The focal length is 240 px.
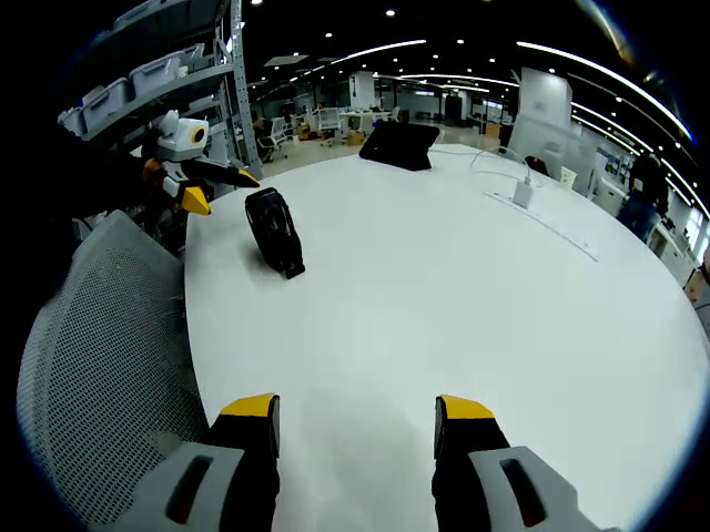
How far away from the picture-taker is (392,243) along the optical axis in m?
0.296

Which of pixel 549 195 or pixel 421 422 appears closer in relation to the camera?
pixel 421 422

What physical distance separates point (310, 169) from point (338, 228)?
0.350 metres

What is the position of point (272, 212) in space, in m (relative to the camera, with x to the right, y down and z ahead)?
(-0.095, -0.078, 0.244)

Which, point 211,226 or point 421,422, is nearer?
point 421,422

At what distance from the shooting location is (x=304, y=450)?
128 millimetres

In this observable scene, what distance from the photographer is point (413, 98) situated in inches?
165.54

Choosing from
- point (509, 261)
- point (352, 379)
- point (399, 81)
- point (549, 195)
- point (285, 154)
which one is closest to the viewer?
point (352, 379)

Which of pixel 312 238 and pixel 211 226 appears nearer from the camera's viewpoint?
pixel 312 238

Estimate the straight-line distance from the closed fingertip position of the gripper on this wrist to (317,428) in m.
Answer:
0.054

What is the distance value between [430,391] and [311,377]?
0.093 meters

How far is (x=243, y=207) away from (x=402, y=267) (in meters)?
0.345

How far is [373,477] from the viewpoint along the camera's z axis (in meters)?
0.113

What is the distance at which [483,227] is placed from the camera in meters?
0.326

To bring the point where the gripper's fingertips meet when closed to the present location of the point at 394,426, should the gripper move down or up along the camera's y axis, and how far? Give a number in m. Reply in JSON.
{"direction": "down", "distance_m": 0.039}

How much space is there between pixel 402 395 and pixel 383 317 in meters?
0.075

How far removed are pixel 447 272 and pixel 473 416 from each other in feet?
0.645

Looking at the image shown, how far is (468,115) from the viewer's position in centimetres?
418.6

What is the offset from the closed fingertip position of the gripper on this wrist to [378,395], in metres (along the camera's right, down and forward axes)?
(0.012, 0.022, 0.033)

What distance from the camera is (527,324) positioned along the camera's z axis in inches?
7.55

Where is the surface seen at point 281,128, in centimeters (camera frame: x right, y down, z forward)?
(-118.7, -241.6, 299.0)

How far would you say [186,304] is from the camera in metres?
0.234

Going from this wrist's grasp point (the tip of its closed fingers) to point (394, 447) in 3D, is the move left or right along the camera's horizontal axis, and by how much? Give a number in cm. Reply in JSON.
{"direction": "right", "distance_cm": 2.1}

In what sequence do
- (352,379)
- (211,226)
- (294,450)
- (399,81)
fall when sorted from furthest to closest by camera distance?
(399,81), (211,226), (352,379), (294,450)

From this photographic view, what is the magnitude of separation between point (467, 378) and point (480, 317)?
2.68 inches

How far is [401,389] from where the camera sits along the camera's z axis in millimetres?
161

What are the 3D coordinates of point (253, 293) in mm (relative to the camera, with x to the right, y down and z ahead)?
(-114, 13, 242)
